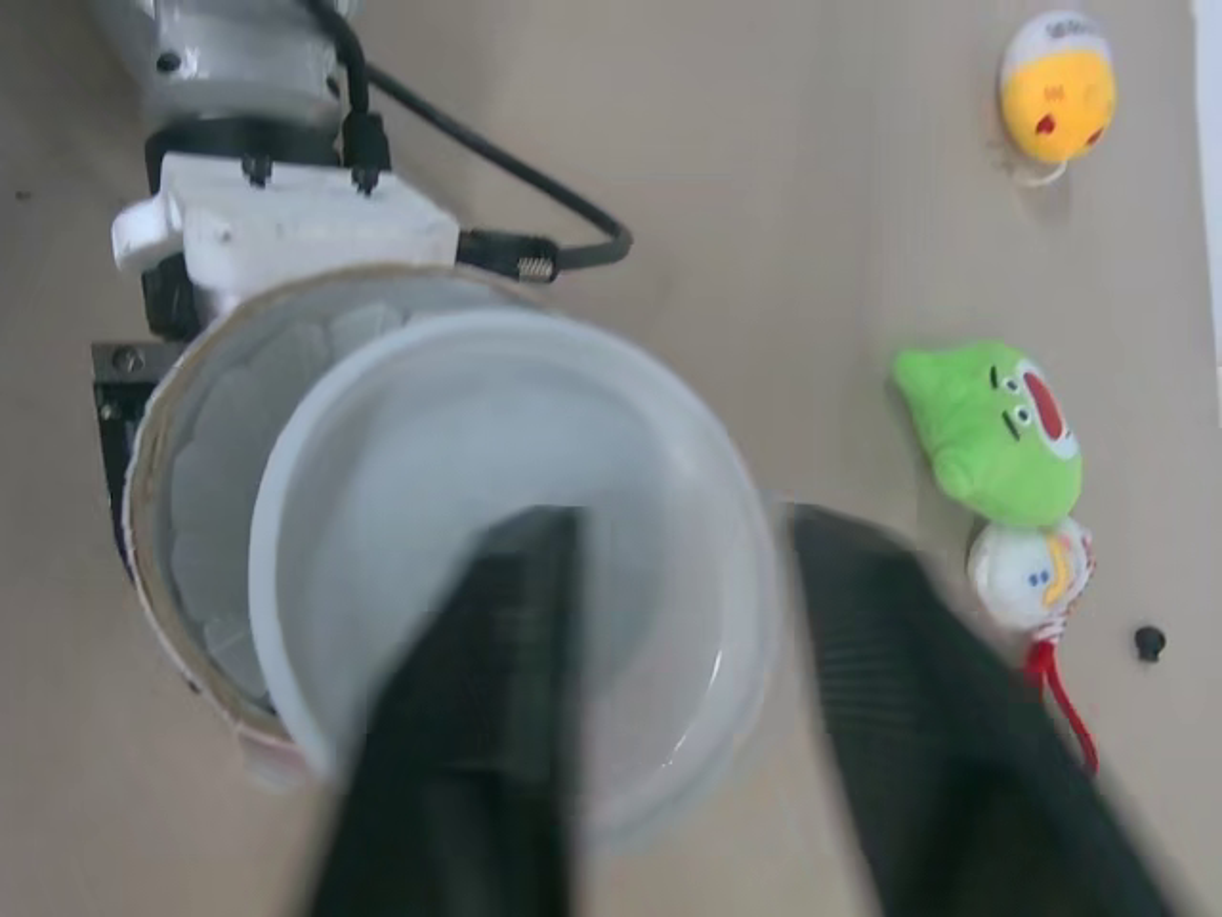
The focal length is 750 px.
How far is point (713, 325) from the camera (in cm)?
32.4
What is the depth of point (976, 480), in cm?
35.1
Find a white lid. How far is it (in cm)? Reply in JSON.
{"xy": [472, 419], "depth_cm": 9.8}
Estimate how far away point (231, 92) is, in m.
0.18
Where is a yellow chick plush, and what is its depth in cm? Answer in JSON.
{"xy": [1058, 77], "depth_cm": 44.0}
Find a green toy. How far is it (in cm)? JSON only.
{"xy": [995, 434], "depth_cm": 34.5}
